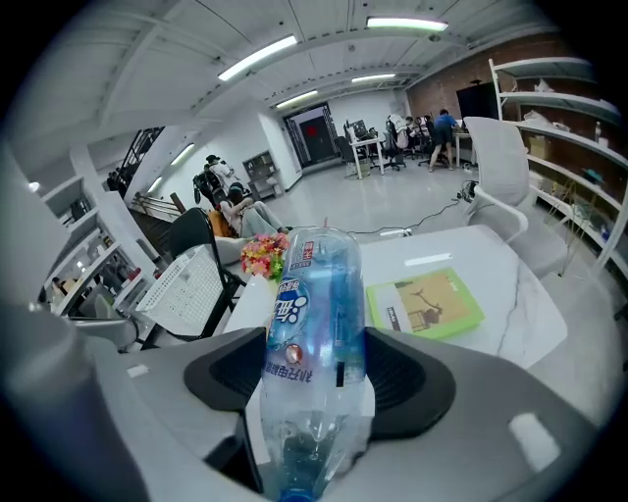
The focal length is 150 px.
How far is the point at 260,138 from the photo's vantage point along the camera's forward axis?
320.8 centimetres

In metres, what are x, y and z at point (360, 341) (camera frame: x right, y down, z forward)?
(0.025, 0.047, 0.073)

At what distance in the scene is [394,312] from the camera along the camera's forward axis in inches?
11.18

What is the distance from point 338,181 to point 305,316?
3.565 m

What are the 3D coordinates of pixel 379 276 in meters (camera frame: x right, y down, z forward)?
(0.187, 0.062, 0.406)

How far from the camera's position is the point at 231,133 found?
3.083 metres

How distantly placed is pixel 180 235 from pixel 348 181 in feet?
10.102

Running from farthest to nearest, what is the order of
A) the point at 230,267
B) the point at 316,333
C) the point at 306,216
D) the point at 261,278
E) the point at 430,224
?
1. the point at 306,216
2. the point at 230,267
3. the point at 430,224
4. the point at 261,278
5. the point at 316,333

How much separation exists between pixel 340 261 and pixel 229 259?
180.7cm

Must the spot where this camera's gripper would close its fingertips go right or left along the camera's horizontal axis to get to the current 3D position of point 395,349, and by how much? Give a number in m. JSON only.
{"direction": "right", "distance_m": 0.045}

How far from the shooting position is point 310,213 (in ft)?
7.021

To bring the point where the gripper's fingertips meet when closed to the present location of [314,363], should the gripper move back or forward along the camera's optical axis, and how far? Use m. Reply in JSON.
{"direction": "back", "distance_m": 0.046}

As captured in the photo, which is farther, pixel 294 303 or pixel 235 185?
pixel 235 185

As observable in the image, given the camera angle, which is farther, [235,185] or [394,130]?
[394,130]

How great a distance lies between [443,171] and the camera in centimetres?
210.8

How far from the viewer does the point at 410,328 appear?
0.245 m

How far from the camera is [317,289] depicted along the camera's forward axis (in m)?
0.080

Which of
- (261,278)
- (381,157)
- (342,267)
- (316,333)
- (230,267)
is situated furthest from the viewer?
(381,157)

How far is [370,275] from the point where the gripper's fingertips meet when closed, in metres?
0.359

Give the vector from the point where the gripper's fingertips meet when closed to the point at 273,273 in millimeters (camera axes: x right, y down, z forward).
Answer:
(-108, -4, 297)

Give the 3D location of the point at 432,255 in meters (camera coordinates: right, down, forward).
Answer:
(0.367, -0.001, 0.391)

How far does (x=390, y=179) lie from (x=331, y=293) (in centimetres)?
298.4

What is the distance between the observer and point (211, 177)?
2.333 metres

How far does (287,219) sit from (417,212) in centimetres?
175.8

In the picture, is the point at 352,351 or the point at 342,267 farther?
the point at 342,267

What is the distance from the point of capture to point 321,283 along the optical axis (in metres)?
0.082

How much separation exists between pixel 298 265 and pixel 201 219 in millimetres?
706
